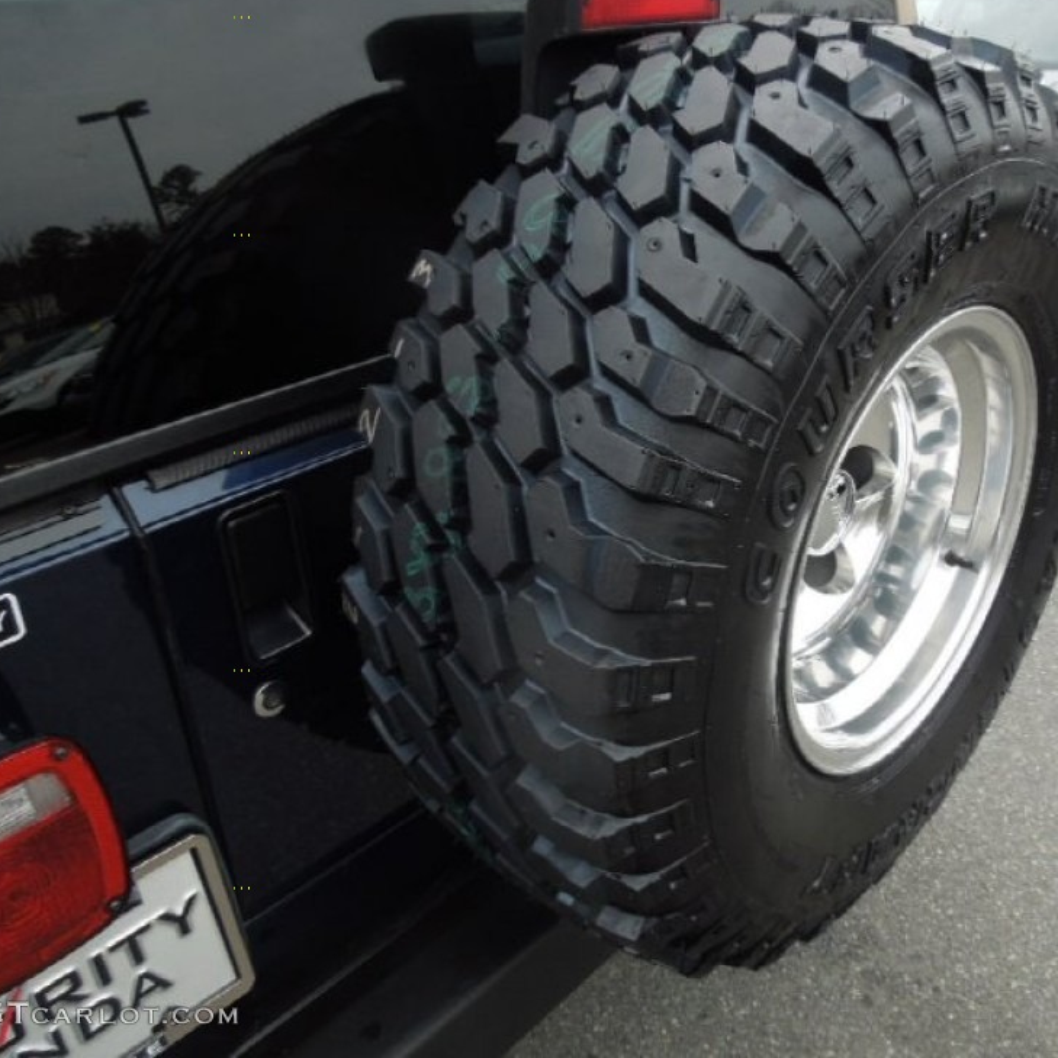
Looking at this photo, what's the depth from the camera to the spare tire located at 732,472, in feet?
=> about 4.1 ft
